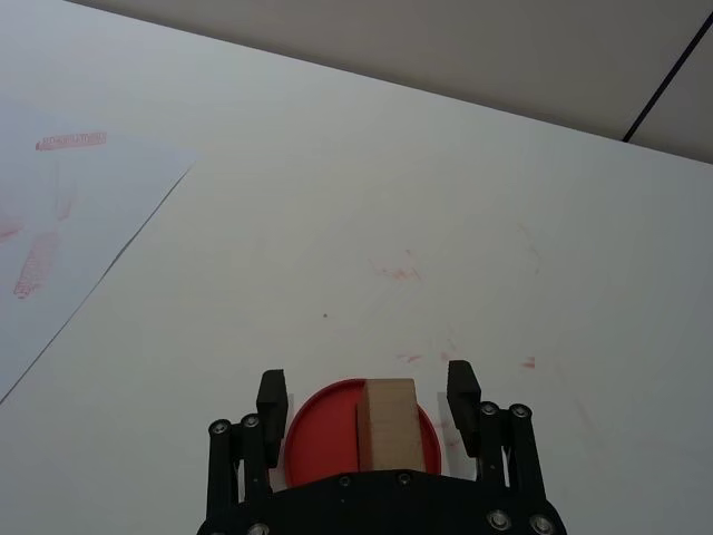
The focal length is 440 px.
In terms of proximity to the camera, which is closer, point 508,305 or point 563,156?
point 508,305

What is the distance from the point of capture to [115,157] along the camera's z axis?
28.3cm

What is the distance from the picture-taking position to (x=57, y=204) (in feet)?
0.85

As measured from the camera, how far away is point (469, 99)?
384 millimetres

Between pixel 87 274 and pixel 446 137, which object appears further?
pixel 446 137

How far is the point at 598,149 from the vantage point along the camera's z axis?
33.7cm

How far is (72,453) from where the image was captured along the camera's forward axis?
0.635ft

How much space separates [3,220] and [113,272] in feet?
0.25

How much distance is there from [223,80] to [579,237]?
28.3cm

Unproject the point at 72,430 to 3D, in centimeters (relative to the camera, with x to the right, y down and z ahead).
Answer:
(-13.1, 7.5, 19.9)

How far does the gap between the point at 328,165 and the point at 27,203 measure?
0.602 ft

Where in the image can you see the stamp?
[390, 424]

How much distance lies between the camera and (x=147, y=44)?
13.90 inches

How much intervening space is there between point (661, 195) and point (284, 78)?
0.972 feet

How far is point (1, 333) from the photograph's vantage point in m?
0.22

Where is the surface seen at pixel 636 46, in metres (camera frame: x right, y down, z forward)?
(0.208, -0.166, 0.325)

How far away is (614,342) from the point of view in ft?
0.82

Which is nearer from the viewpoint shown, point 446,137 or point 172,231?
point 172,231
